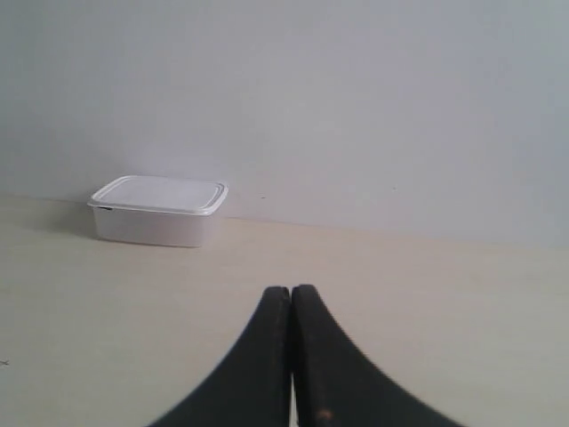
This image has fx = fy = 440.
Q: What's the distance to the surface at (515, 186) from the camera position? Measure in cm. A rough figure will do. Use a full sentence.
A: The distance from the camera to the surface at (515, 186) is 66 centimetres.
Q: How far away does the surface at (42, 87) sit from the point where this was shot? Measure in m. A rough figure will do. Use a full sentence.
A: In this image, the depth of the surface at (42, 87) is roughly 0.70 metres.
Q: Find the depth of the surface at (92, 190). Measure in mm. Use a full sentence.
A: The surface at (92, 190) appears at a camera distance of 769 millimetres.
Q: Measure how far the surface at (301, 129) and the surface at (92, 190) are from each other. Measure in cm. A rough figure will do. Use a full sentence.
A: The actual distance between the surface at (301, 129) and the surface at (92, 190) is close to 38 centimetres.
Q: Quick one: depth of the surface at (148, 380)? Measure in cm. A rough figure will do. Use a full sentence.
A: The distance between the lens and the surface at (148, 380) is 40 centimetres.
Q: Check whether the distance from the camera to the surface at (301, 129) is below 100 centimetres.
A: Yes.
